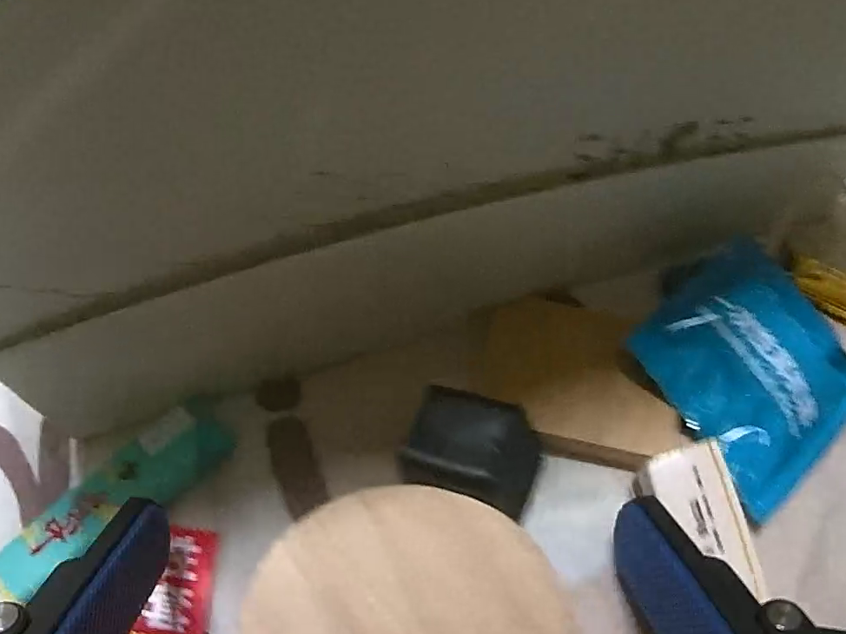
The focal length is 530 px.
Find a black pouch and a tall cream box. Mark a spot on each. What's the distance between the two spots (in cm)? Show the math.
Black pouch: at (472, 458), depth ≈ 10.6 cm
Tall cream box: at (359, 102), depth ≈ 8.5 cm
Gap across the image ≈ 6.9 cm
Depth gap = 10.6 - 8.5 = 2.1 cm
Distance = sqrt(gap across the image^2 + depth gap^2) = sqrt(6.9^2 + 2.1^2) = 7.2 cm
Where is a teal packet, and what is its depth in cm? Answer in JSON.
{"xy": [115, 485], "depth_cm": 12.2}
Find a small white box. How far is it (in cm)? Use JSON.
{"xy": [706, 511], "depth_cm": 10.3}
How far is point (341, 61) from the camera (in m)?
0.078
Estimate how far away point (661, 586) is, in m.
0.084
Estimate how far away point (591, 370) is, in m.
0.132
